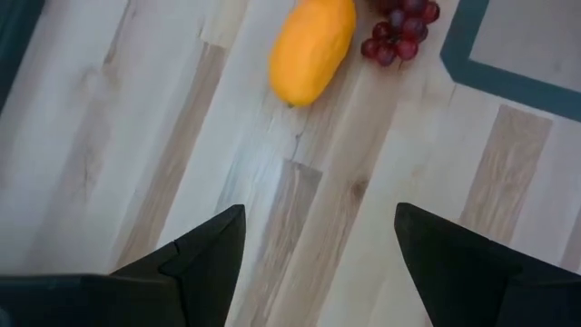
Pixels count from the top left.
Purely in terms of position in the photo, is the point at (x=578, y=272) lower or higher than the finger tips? lower
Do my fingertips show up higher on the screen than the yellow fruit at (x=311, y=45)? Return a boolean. false
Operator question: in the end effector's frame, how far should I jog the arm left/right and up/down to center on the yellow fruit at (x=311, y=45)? 0.2 inches to the right, 2.6 inches up
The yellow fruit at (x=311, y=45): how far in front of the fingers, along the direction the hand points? 6.7 inches
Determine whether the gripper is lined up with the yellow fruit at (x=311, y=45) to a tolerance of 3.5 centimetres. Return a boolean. false
